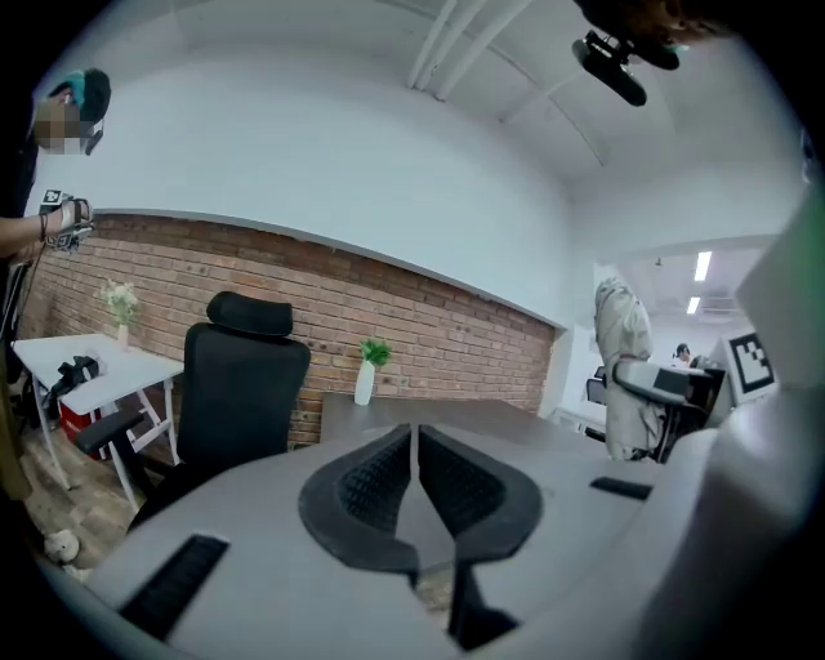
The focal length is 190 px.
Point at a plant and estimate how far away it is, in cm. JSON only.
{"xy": [377, 351], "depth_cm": 83.5}
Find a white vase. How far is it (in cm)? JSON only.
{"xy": [365, 382], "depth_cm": 82.8}
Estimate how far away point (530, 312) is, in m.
1.276
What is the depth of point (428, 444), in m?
0.094
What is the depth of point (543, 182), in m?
1.386
